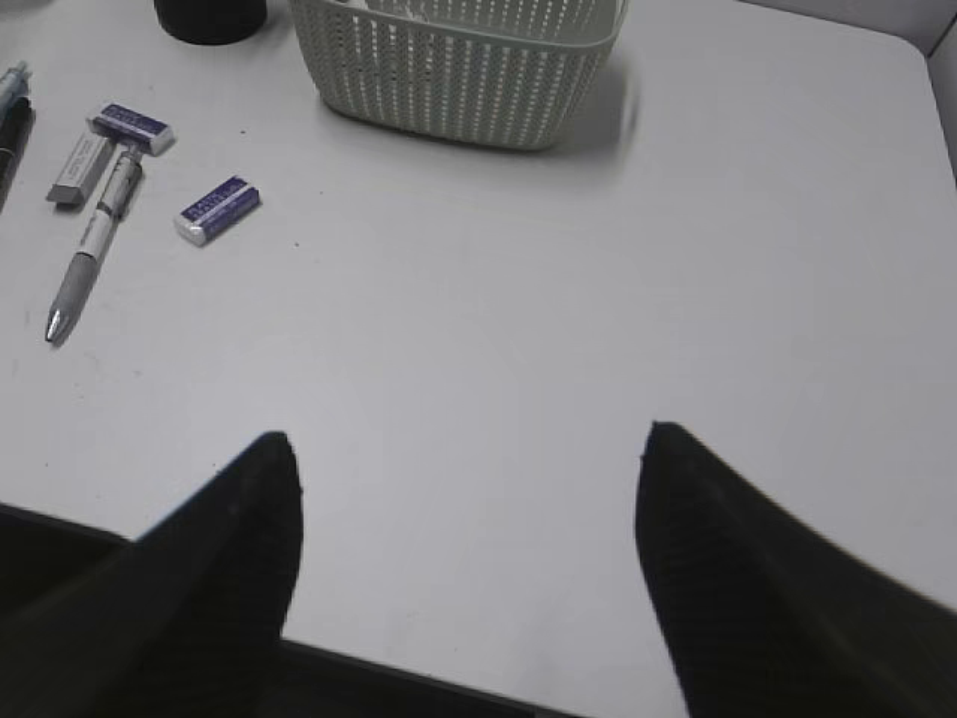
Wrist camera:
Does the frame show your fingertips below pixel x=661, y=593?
no

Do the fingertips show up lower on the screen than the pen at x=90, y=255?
yes

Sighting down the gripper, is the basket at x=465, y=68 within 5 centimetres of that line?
yes

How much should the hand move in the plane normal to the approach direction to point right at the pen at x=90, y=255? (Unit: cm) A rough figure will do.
20 to the left, 6 down

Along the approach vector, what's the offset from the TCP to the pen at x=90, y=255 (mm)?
292

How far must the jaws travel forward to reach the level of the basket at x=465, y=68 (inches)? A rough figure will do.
14

